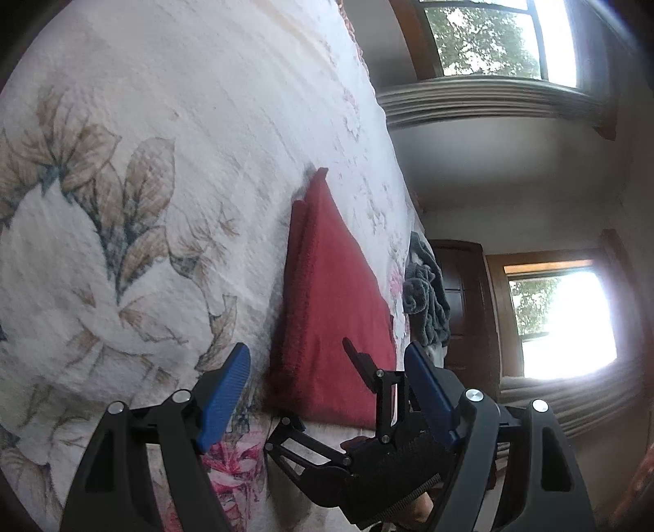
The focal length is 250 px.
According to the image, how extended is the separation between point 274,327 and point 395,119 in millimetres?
1719

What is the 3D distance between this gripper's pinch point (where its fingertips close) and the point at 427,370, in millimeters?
57

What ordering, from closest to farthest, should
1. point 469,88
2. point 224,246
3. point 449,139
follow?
point 224,246 < point 469,88 < point 449,139

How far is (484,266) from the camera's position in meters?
1.65

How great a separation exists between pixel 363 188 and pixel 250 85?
465 millimetres

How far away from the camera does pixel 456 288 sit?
1.60 metres

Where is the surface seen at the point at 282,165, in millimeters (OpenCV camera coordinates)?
(-45, -113, 234)

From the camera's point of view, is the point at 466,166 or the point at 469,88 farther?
the point at 466,166

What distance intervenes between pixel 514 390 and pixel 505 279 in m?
0.88

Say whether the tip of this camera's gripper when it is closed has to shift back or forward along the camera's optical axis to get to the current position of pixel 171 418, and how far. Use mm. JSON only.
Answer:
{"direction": "back", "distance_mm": 72}

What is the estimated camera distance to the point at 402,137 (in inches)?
61.39

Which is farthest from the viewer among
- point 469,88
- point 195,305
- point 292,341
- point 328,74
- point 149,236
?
point 469,88

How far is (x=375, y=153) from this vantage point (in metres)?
0.79

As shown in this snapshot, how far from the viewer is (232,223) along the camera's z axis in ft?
0.52

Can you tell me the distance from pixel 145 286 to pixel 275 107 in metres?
0.23

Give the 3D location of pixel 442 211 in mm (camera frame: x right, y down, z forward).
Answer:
(1080, -623, 2126)

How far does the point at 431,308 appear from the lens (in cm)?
105.9

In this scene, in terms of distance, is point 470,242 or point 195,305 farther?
point 470,242

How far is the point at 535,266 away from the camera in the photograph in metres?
1.52

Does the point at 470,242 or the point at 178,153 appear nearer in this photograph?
the point at 178,153

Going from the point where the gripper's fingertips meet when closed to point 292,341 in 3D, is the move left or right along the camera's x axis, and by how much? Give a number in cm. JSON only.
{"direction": "left", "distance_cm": 2.7}

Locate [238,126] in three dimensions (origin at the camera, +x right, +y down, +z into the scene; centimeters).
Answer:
(-7.0, -12.0, 16.5)

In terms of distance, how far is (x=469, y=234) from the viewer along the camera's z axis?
1.90 meters

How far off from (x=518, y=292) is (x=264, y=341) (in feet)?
6.91

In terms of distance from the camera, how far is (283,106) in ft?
0.81

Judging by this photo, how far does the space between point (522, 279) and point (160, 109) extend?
2287 millimetres

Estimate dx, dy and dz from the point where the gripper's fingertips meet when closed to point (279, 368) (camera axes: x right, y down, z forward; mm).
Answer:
(-36, 35, 53)
